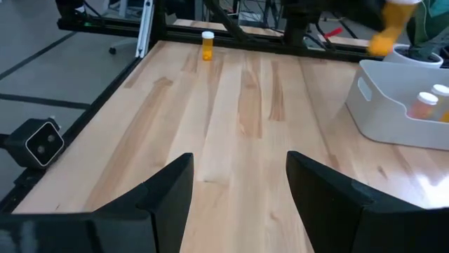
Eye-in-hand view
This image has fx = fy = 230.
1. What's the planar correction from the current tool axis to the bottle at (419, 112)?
right 31.5 centimeters, down 5.6 centimeters
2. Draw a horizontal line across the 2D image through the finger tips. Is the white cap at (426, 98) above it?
yes
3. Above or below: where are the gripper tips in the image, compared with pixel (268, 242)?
above
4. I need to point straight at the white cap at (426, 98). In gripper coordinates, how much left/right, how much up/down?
right 31.4 centimeters, down 3.1 centimeters
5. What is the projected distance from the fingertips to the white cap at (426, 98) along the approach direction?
25.9 centimeters
